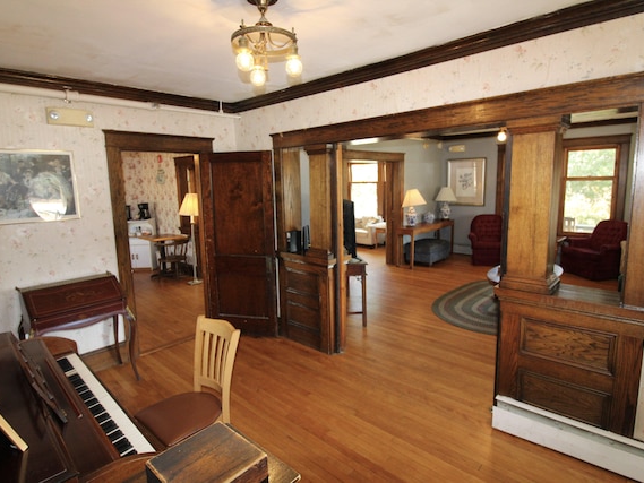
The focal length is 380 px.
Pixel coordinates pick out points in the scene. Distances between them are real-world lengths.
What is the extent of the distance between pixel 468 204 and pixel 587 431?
249 inches

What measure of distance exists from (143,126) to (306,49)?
6.41 feet

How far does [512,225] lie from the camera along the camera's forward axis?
241cm

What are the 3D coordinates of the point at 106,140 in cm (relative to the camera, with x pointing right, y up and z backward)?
(-195, 91, -341)

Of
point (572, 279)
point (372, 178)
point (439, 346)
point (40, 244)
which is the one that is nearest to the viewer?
point (40, 244)

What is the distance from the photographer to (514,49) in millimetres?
2298

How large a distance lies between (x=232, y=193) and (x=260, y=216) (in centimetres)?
39

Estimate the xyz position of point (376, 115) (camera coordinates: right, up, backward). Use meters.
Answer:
(0.44, 1.01, -3.05)

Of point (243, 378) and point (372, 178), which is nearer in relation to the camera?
point (243, 378)

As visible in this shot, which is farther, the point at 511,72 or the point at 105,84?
the point at 105,84

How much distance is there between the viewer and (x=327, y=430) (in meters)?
2.56

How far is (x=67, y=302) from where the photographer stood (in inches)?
118

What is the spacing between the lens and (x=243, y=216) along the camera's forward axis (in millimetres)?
3953

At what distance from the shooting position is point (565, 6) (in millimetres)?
2019

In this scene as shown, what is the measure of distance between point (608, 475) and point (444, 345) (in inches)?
68.8

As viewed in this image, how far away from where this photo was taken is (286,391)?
3.04m

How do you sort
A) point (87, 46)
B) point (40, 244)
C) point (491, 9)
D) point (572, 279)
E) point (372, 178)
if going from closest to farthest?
point (491, 9) → point (87, 46) → point (40, 244) → point (572, 279) → point (372, 178)

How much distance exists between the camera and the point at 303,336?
3876 mm

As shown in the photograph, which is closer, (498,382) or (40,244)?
(498,382)

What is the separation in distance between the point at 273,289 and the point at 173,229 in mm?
4076

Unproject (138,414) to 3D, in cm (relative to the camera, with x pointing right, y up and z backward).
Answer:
(-97, -91, -199)

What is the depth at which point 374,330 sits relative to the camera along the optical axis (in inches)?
166

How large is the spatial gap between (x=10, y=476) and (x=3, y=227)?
258cm
